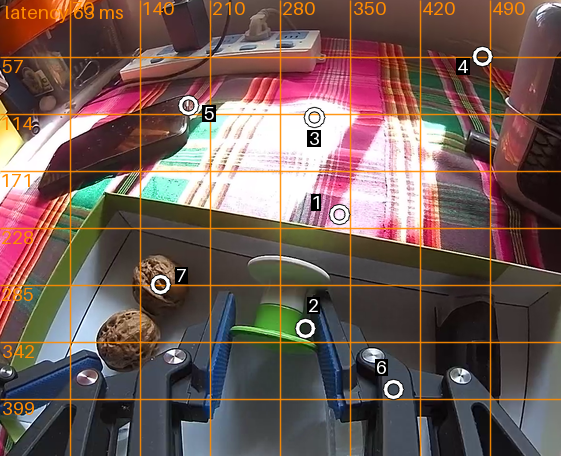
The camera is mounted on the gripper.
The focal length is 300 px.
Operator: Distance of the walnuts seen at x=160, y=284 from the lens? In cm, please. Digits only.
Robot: 12.2
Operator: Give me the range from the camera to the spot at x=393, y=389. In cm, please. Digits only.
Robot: 6.5
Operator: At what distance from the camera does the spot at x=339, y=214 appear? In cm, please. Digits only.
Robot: 16.3
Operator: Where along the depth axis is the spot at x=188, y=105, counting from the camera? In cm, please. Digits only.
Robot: 23.9
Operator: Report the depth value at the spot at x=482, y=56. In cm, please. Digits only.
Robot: 30.1
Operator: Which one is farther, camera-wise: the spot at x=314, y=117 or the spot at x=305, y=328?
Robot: spot at x=314, y=117
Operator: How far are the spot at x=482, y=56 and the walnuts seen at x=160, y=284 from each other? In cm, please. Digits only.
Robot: 47.9
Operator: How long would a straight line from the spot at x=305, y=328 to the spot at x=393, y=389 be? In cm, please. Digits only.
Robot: 6.1
